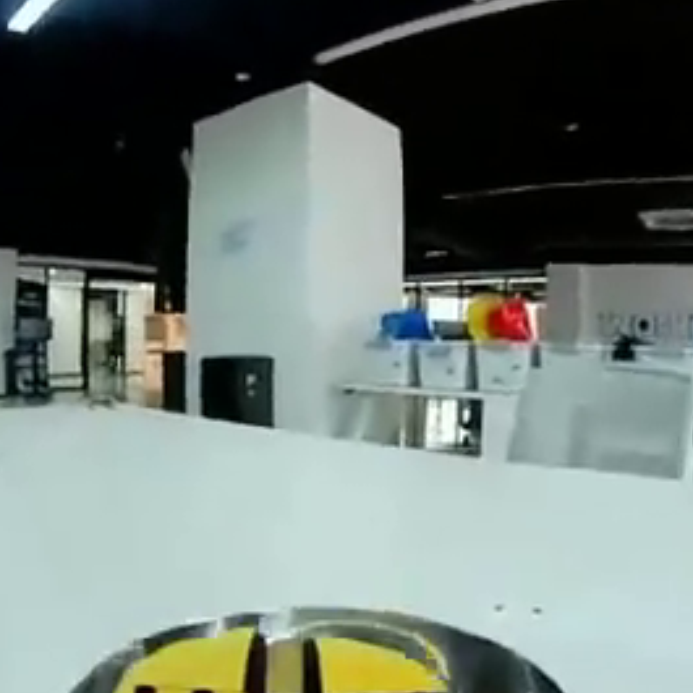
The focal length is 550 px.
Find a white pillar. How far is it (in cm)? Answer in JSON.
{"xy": [296, 171], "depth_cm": 302.4}
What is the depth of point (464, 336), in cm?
257.3
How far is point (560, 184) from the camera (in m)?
4.518
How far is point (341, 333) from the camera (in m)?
3.190
